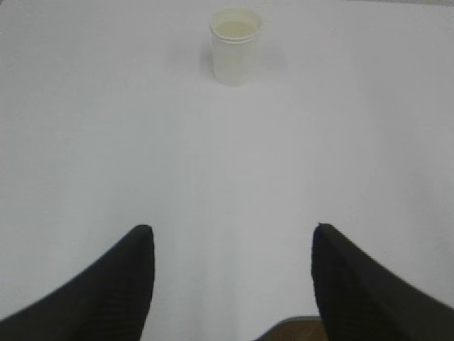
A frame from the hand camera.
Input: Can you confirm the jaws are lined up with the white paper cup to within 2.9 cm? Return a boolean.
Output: false
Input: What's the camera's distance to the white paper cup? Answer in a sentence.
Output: The white paper cup sits about 46.7 cm away.
